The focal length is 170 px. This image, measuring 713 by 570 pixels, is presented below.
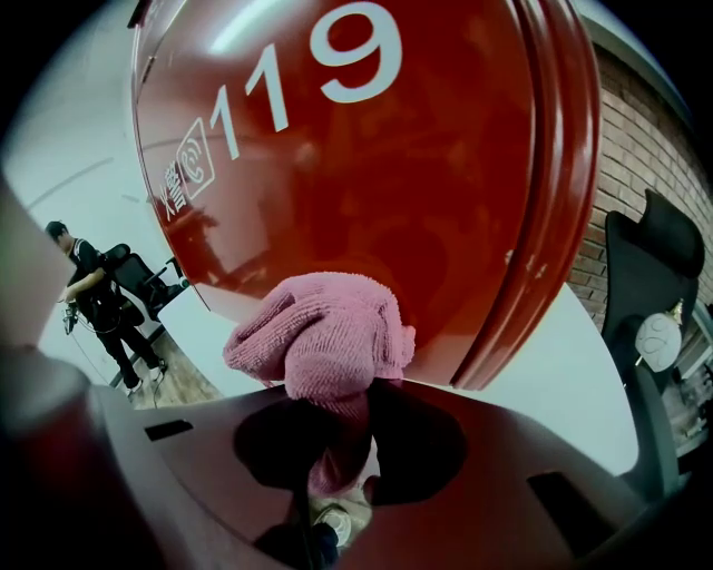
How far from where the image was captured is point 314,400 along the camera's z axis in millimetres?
67

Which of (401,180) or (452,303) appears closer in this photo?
(401,180)

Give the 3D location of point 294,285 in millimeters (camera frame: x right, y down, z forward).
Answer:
(-34, -4, 94)

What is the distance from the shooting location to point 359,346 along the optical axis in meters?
0.073

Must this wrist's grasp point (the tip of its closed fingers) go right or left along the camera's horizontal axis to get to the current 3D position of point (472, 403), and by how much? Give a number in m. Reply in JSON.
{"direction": "right", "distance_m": 0.058}

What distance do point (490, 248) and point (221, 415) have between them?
13.5 centimetres

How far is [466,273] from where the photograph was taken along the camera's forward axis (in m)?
0.080

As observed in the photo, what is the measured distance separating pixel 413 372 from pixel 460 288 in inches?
3.35

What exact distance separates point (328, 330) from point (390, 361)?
0.041 metres

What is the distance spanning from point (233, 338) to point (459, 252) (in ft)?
0.443

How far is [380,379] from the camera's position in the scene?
0.085 meters

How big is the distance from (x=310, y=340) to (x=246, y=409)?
3.9cm

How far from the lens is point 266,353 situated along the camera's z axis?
8.3 cm

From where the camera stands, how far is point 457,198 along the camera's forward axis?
0.210ft

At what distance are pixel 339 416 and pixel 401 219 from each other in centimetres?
10.1

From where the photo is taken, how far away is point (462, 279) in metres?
0.082

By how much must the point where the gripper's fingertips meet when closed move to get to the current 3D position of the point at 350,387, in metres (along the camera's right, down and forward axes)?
(0.005, -0.011, -0.038)

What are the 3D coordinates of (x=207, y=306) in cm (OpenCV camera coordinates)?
(-20.7, 2.0, 19.5)

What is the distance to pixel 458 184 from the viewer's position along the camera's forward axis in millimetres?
61

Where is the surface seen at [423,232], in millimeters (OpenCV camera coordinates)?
(34, -30, 77)

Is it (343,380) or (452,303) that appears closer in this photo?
(343,380)

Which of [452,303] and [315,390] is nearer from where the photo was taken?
[315,390]

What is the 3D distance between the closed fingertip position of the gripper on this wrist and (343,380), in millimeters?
42

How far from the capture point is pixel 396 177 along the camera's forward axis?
68 mm

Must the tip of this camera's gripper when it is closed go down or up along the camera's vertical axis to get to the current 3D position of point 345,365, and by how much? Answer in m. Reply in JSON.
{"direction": "up", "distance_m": 0.022}
